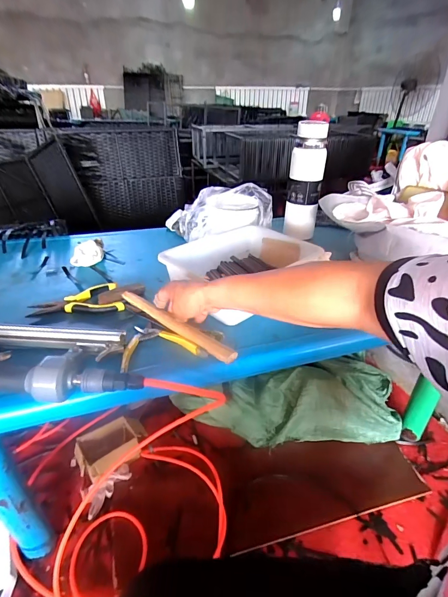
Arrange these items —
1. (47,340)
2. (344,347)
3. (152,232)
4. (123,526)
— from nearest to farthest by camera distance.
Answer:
(47,340) < (344,347) < (123,526) < (152,232)

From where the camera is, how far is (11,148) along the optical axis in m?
1.819

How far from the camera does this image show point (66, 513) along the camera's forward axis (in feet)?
2.582

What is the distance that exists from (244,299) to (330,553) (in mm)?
642

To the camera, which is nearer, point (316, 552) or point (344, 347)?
point (344, 347)

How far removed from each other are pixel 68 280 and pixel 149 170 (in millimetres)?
1430

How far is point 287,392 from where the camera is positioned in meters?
0.942

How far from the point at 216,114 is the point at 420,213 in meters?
2.136

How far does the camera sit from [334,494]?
0.803m

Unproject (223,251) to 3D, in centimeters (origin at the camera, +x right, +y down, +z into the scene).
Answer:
(-0.2, -10.3, 73.5)

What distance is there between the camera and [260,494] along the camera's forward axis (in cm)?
79.8

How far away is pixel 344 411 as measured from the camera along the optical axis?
902 mm

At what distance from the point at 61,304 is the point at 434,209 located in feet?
2.486

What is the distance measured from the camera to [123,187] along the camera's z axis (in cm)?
196.6

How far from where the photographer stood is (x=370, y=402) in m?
0.929

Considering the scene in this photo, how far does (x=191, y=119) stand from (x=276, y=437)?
2100mm

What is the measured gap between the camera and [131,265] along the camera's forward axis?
0.760 meters

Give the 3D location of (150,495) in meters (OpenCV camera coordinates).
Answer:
(-0.174, 0.468, 0.800)

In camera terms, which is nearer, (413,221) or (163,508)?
(413,221)

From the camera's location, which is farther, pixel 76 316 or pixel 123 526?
pixel 123 526

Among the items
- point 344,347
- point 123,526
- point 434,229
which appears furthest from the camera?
point 123,526

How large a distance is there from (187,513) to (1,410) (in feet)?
1.779

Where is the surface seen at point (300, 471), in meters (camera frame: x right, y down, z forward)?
(0.189, 0.431, 0.837)
